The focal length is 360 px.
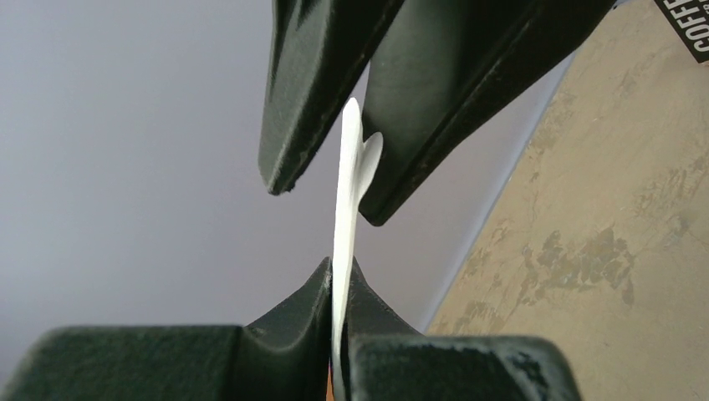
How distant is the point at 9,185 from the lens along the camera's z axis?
0.546 meters

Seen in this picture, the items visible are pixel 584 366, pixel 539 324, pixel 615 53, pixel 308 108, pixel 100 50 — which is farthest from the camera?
pixel 615 53

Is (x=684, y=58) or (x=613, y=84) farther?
(x=613, y=84)

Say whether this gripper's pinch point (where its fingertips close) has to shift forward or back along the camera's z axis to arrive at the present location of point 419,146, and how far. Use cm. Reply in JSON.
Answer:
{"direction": "back", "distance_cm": 6.3}

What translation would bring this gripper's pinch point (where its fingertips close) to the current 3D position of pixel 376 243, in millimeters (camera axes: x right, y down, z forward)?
(41, 54, 569)

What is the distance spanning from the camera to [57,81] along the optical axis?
53.7cm

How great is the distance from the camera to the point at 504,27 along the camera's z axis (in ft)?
0.241

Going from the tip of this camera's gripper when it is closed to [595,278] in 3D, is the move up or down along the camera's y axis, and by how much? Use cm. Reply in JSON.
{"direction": "down", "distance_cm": 7.3}

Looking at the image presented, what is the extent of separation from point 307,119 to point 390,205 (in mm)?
34

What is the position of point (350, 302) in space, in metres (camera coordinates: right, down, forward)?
(-0.002, 0.026, 0.096)

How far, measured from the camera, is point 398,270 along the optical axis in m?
0.734

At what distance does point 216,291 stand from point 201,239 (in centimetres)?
10.0

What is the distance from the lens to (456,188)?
2.470 feet

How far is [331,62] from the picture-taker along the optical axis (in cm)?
6.1

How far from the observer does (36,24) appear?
1.718 ft

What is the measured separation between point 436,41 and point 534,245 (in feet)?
1.903

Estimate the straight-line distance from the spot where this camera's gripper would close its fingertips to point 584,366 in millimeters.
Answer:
420

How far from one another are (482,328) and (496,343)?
2.050 ft

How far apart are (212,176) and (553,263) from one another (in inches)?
22.38

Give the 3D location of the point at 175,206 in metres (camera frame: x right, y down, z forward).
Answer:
(-0.315, 0.005, 0.609)

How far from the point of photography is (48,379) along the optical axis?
0.102 ft

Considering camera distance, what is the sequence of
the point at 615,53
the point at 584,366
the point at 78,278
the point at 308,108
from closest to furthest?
the point at 308,108, the point at 584,366, the point at 78,278, the point at 615,53

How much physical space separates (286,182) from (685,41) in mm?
640

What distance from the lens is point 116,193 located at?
58.3cm

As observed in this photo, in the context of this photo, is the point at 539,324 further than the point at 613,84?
No

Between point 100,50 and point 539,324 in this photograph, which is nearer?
point 539,324

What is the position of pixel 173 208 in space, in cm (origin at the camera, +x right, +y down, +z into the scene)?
(-31.8, 0.8, 60.9)
